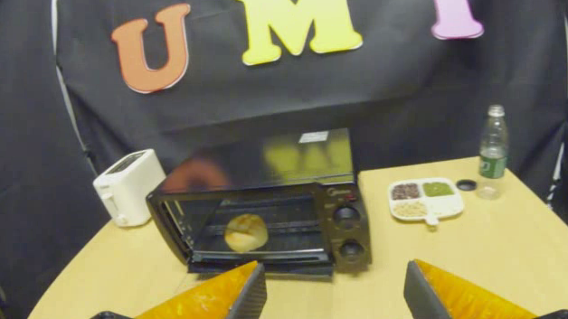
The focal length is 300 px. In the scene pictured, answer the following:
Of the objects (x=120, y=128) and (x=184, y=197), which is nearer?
(x=184, y=197)

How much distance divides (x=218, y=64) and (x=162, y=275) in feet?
2.228

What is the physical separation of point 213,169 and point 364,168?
533 millimetres

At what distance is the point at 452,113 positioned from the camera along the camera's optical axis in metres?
0.758

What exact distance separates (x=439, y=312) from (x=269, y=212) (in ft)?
1.646

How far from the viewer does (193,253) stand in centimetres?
47.8

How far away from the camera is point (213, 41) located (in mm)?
817

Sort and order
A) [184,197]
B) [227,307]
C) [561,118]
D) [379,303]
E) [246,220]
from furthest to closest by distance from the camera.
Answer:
[561,118] > [246,220] > [184,197] > [379,303] > [227,307]

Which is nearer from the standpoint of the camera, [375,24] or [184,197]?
[184,197]

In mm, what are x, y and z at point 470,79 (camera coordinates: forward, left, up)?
(708, -552, 277)

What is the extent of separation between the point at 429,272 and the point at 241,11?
91.2 cm

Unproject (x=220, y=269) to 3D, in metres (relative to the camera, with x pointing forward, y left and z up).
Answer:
(0.461, 0.116, -0.214)

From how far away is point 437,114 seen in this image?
0.771 m

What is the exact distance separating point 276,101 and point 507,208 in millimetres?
698

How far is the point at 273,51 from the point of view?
81.8 centimetres

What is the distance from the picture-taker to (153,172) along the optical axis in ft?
2.555

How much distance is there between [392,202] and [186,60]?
29.86 inches

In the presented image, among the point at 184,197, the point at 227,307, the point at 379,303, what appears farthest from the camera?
the point at 184,197

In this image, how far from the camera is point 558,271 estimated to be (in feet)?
0.865

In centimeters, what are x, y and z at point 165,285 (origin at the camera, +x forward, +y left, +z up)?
(48.0, 23.8, -27.1)

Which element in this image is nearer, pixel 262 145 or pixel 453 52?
pixel 262 145

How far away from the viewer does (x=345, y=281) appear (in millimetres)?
414

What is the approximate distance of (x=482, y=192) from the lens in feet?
1.639
